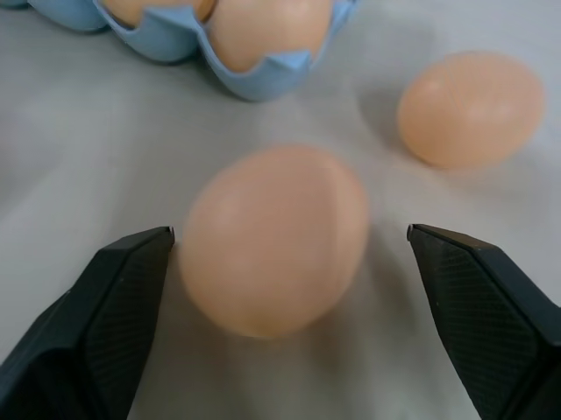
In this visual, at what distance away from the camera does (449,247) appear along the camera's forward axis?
8.0cm

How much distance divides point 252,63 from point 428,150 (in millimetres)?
64

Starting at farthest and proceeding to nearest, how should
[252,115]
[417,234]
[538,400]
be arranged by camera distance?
1. [252,115]
2. [417,234]
3. [538,400]

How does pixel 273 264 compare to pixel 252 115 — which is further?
pixel 252 115

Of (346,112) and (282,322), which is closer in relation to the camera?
(282,322)

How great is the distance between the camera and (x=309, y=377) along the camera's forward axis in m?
0.085

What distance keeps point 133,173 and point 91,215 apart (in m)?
0.019

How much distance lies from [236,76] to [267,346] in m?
0.085

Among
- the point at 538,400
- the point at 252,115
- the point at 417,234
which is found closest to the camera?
the point at 538,400

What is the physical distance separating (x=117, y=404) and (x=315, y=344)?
46 mm

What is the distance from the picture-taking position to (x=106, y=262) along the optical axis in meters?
0.069

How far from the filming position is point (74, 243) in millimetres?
102

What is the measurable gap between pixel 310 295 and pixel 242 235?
0.066 feet

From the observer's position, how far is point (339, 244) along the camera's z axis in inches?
3.19

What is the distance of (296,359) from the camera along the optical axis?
0.282 ft

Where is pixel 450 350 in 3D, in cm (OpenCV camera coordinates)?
(4.0, 3.2, 7.8)

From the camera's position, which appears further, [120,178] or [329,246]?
[120,178]

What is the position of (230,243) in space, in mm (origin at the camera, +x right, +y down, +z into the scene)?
(-10, 7, 76)

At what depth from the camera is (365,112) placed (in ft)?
0.446

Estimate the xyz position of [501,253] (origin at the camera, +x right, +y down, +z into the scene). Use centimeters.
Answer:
(4.8, 0.9, 7.2)

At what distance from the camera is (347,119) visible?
13.4 cm

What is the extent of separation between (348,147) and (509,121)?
0.050 metres

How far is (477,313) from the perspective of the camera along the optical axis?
0.069m
